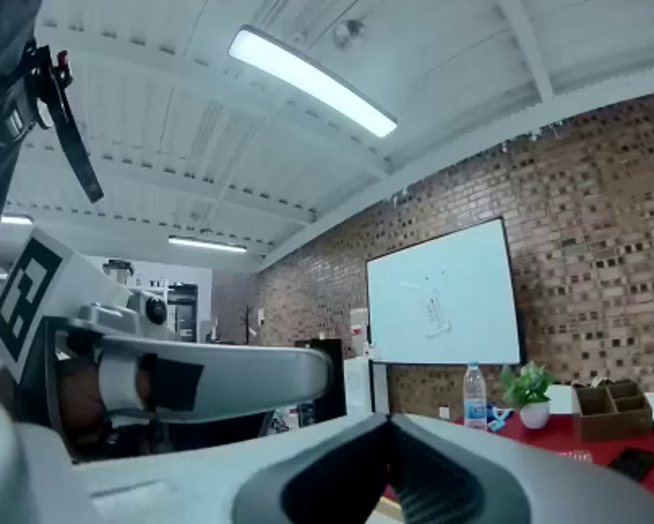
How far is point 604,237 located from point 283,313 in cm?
429.8

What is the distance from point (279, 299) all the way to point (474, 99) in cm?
402.0

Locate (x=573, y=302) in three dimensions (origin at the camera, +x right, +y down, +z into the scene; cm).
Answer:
(150.3, 21.2, 101.3)

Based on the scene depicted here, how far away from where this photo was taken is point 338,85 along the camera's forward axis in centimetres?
144.9

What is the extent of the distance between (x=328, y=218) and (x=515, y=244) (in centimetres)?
252.8

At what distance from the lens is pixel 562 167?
118.5cm

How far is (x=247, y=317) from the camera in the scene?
5.12m

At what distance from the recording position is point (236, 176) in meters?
3.10

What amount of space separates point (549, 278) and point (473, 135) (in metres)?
1.44

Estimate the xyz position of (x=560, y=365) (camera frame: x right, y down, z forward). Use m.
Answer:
(1.437, 0.634, 0.995)

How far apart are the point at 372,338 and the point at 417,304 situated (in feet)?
1.82

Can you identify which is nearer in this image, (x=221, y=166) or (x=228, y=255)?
(x=221, y=166)

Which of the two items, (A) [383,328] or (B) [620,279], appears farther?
(A) [383,328]

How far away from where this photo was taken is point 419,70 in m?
1.61

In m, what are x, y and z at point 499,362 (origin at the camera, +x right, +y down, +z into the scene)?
(0.983, 0.582, 1.112)

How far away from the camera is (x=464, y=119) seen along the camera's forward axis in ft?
6.39

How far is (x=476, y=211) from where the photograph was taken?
1.72 m

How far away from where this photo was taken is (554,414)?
1.573 feet

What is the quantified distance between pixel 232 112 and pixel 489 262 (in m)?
2.48

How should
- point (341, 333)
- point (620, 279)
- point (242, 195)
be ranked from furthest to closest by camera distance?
1. point (242, 195)
2. point (341, 333)
3. point (620, 279)

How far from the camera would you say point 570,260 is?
42.36 inches

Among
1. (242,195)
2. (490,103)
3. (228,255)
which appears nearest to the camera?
(490,103)

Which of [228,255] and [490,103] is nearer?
[490,103]
